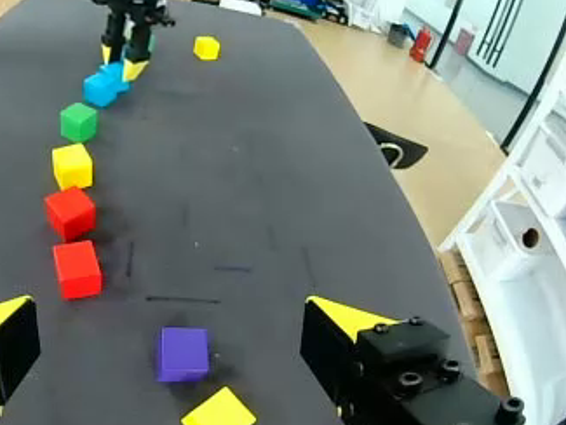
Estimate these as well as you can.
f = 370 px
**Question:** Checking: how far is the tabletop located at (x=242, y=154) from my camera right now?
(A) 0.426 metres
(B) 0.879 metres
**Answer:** A

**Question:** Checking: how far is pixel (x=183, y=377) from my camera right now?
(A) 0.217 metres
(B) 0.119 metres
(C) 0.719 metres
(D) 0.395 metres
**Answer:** A

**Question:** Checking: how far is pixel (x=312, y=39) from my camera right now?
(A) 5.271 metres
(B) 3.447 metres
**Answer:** B

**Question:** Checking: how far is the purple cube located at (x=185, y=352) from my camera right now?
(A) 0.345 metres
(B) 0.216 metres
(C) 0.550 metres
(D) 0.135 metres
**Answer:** B

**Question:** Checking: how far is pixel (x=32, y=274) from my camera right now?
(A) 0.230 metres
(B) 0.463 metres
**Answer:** A

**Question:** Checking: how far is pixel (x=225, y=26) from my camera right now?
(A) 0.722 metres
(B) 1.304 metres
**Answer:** A

